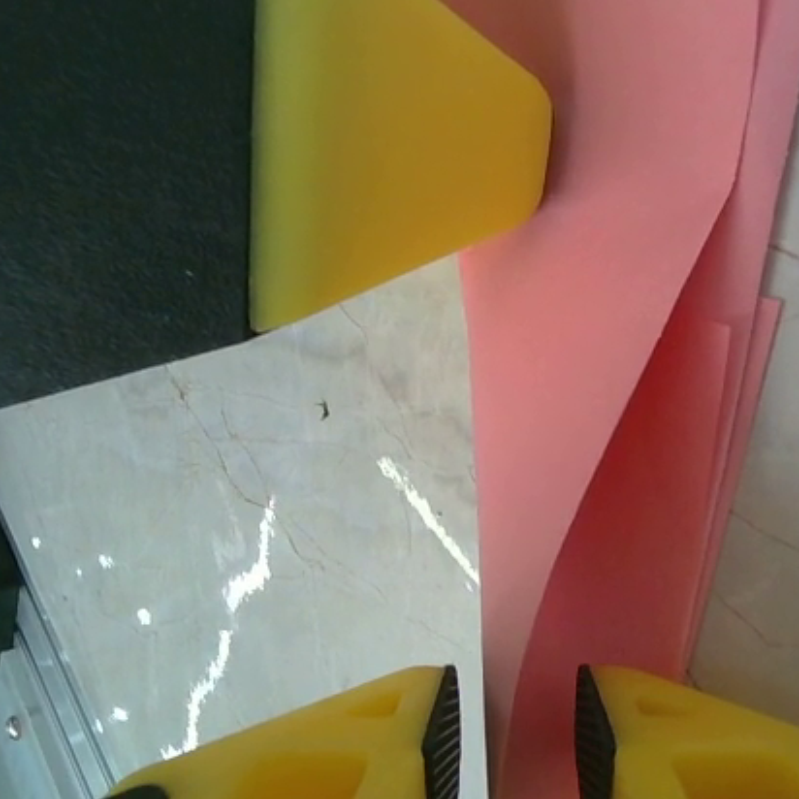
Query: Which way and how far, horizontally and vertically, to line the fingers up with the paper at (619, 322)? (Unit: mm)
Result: right 12 millimetres / up 43 millimetres
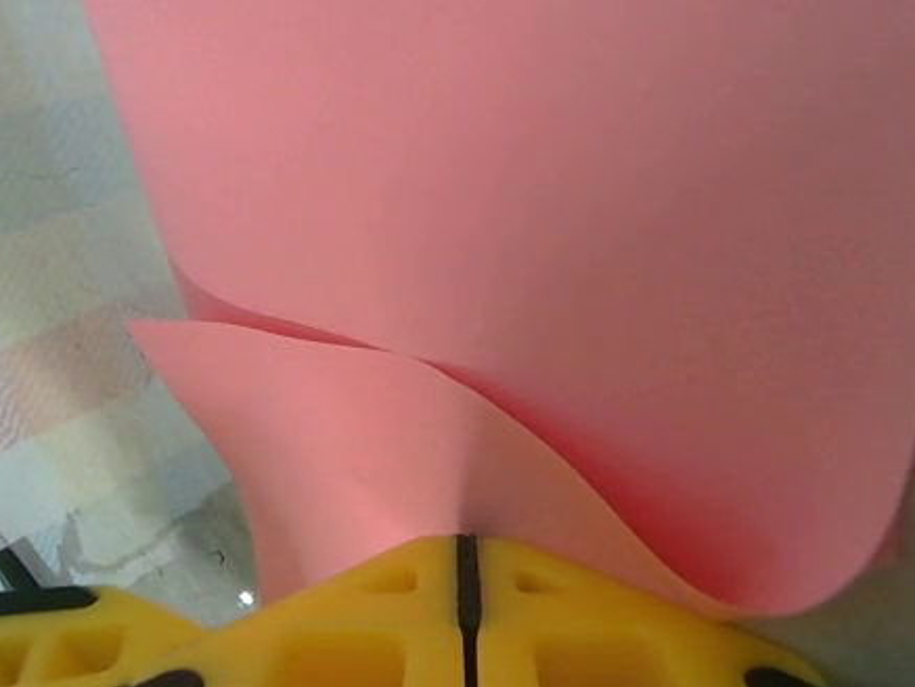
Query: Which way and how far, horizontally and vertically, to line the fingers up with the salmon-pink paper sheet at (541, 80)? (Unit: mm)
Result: right 5 millimetres / up 58 millimetres
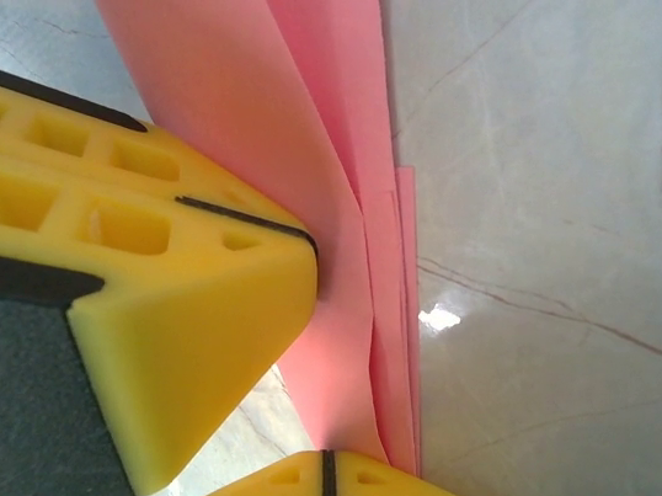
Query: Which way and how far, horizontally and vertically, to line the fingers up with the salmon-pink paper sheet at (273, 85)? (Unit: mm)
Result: left 9 millimetres / up 69 millimetres
